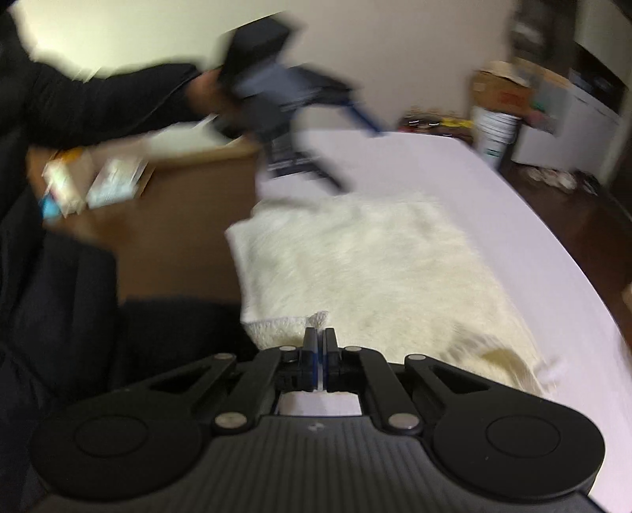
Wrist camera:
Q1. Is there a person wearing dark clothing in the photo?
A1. Yes, a person in dark clothing is at the left.

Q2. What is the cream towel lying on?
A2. The cream towel is lying on a white table.

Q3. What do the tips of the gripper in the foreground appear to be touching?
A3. The gripper's tips appear to be touching the edge of the cream towel.

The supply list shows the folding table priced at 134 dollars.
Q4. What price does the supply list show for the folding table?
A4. 134 dollars

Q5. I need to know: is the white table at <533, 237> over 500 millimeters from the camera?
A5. no

